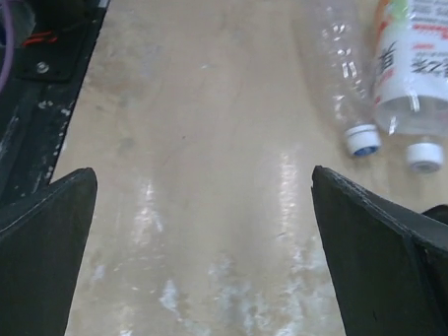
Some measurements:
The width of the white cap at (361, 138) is 3.0 centimeters.
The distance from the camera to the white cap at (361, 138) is 37.4 centimeters.
